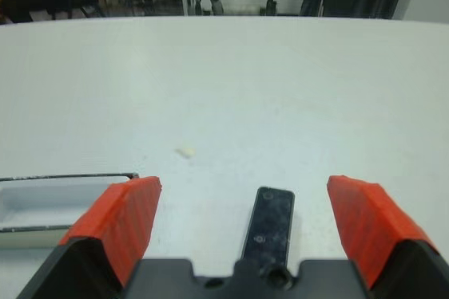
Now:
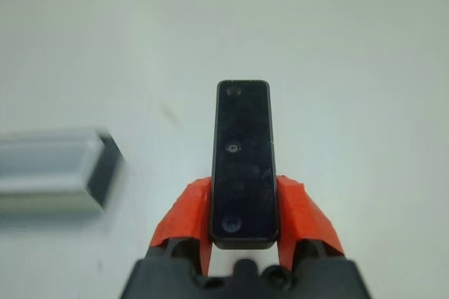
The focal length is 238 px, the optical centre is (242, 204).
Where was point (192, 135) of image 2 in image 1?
[205, 172]
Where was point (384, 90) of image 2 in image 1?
[366, 132]
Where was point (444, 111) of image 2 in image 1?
[418, 150]
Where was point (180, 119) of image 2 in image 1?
[193, 158]
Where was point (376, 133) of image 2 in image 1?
[362, 170]
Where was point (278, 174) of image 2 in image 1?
hidden
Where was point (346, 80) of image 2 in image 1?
[334, 123]
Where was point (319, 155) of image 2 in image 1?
[315, 190]
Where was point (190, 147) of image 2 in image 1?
[204, 182]
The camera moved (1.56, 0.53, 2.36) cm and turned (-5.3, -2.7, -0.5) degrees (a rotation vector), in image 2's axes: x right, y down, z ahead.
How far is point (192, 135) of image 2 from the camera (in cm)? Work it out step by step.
Same point in image 1: (205, 172)
Lens distortion: small
Without the rotation = (205, 172) rotated by (5.3, 2.7, 0.5) degrees = (216, 149)
Shift in x = 216 - 192 = 24 px
Pixels from centre = 216 - 242 = -26 px
Depth = (focal length * move right - pixels from centre * move ahead) / shift = (238 * 1.56 - (-26) * 2.36) / 24 = (371.28 - (-61.36)) / 24 = 432.64 / 24 = 18.0 cm
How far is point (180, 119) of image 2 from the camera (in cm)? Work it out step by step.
Same point in image 1: (193, 158)
Lens distortion: small
Without the rotation = (193, 158) rotated by (5.3, 2.7, 0.5) degrees = (204, 135)
Shift in x = 204 - 180 = 24 px
Pixels from centre = 204 - 242 = -38 px
Depth = (focal length * move right - pixels from centre * move ahead) / shift = (238 * 1.56 - (-38) * 2.36) / 24 = (371.28 - (-89.68)) / 24 = 460.96 / 24 = 19.2 cm
